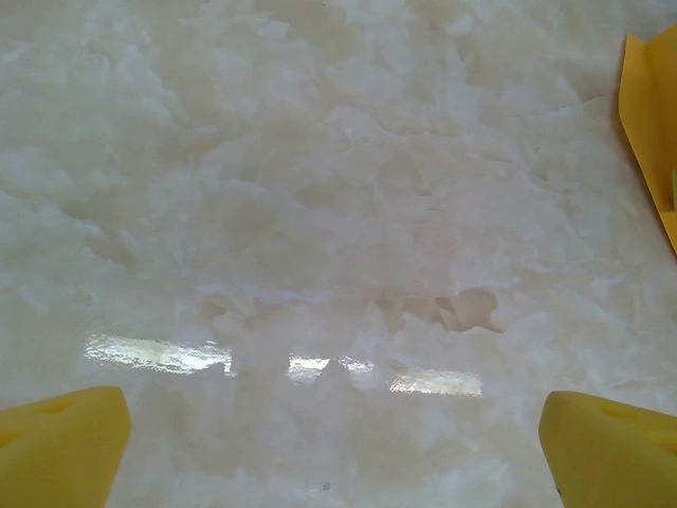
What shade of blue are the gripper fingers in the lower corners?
They are yellow, not blue.
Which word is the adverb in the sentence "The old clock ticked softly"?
The adverb is "softly".
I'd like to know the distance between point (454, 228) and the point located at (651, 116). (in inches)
7.3 in.
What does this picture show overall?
It shows a glossy, marble-patterned surface seen from above, with two gripper fingers at the lower corners and part of a folded, paper-like object at the right edge.
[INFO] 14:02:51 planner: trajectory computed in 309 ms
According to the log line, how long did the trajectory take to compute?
The trajectory was computed in 309 ms.
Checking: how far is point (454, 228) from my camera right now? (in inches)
10.2 in.
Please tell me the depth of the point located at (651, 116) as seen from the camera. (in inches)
11.9 in.
